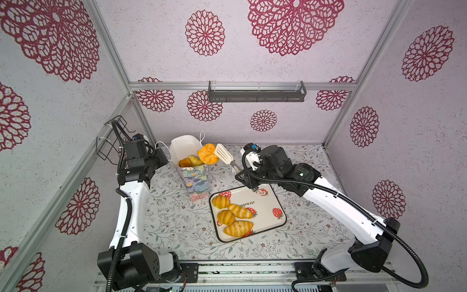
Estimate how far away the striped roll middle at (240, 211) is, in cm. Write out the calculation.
Endpoints: (227, 206), (252, 216)
Real size ≈ 13.5 cm
Size in pixels = sqrt((252 - 227)^2 + (216 - 206)^2) = 27 px
Focal length ≈ 180 px
Distance = focal length * real size / size in pixels = 180 * 13.5 / 27 = 90.0 cm
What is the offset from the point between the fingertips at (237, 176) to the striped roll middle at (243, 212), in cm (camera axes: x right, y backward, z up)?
3.7, -19.6, -19.4
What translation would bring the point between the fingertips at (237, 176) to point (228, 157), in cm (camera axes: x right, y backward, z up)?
-3.3, 0.3, 7.5
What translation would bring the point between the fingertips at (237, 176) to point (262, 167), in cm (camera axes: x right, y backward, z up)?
8.4, 9.1, 3.7
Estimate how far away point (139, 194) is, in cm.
48.9
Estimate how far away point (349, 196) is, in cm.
104.0
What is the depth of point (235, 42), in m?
0.804
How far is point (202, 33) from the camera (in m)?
0.780
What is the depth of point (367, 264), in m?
0.450
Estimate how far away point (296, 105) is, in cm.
106.6
